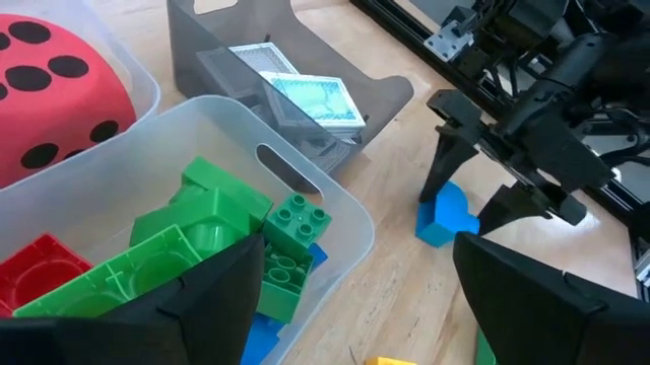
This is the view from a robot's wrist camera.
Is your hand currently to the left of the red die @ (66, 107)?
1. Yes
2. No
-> 2
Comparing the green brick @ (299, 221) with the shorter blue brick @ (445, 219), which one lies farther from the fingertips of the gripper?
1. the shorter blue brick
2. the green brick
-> 1
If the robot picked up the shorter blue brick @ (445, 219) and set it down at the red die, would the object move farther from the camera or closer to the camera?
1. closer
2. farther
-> 1
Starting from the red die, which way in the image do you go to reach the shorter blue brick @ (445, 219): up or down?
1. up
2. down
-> 2
